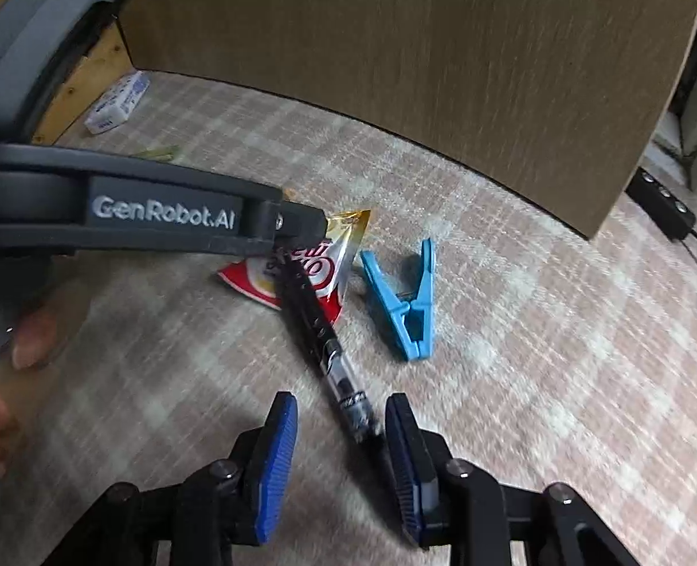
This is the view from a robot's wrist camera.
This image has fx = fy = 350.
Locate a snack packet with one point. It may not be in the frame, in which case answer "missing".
[328, 267]
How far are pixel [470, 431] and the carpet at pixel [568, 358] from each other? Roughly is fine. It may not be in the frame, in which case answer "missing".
approx 2 inches
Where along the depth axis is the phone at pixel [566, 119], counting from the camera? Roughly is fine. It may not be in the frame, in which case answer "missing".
missing
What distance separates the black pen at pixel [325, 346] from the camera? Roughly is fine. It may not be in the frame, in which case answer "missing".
It's 6 inches away.
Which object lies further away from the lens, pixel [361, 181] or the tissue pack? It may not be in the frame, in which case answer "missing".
That would be the tissue pack.
